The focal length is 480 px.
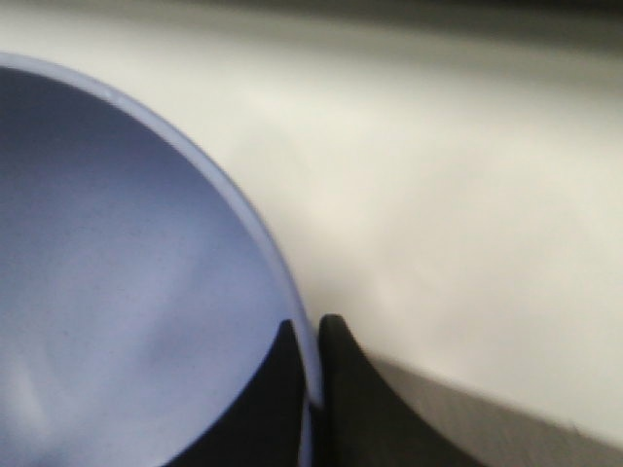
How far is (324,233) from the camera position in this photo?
376mm

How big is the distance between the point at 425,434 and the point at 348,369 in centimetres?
2.2

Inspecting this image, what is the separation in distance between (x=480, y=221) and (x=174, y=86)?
0.796 ft

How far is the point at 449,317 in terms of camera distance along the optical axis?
1.217 feet

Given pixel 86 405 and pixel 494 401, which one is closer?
pixel 86 405

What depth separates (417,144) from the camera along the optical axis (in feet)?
1.01

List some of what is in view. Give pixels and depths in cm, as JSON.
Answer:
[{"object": "light-blue bowl", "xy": [118, 273], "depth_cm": 14.6}]

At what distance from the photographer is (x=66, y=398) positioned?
144 mm

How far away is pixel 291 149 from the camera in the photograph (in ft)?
1.14

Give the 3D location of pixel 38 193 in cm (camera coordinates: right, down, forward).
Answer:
(-7.8, -0.9, 13.6)

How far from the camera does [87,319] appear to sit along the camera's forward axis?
14.6 cm

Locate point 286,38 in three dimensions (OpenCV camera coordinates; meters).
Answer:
(-0.019, -0.121, 0.313)

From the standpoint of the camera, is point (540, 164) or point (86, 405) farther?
point (540, 164)

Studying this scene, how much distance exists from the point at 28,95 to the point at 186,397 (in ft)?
0.30

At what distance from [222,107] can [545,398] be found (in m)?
0.34

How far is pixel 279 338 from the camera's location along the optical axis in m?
0.10

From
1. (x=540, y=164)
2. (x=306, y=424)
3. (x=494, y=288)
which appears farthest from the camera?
(x=494, y=288)

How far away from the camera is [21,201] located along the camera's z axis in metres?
0.14
